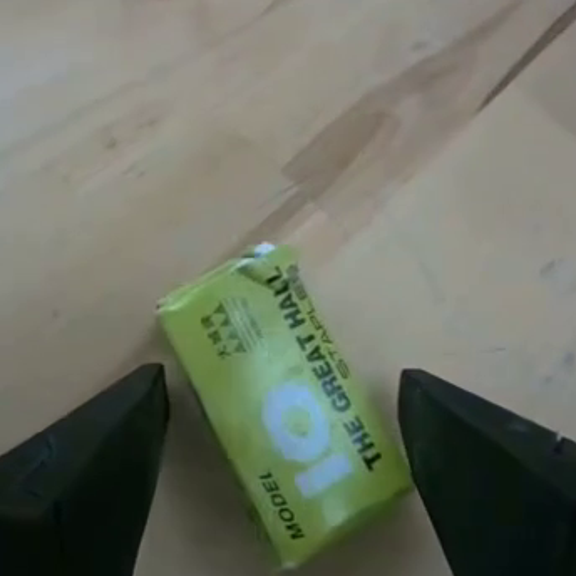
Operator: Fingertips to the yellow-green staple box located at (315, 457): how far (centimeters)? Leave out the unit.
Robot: 1.5
